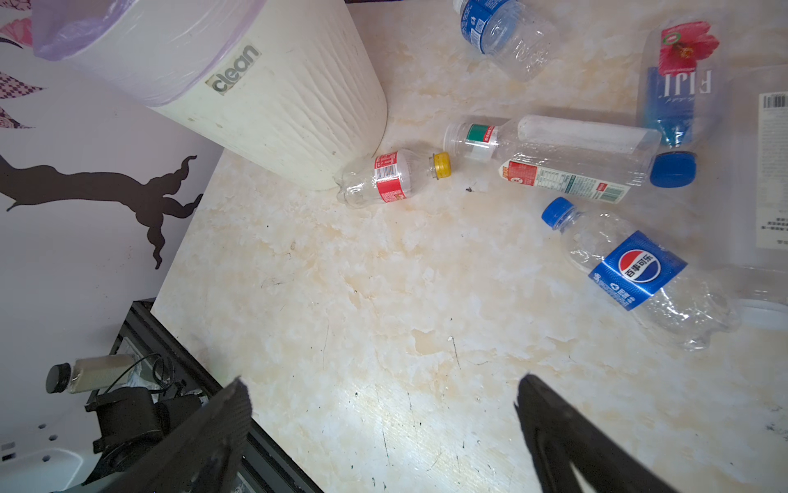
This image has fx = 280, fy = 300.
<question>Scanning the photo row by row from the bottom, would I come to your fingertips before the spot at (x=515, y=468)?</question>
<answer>No.</answer>
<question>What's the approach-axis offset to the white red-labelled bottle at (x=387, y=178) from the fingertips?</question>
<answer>0.287m.</answer>
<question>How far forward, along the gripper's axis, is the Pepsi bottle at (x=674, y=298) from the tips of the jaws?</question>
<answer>0.114m.</answer>
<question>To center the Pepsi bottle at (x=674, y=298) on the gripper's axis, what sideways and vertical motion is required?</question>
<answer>0.240m to the right; 0.058m down.</answer>
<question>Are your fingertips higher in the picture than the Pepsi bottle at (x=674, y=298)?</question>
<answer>No.</answer>
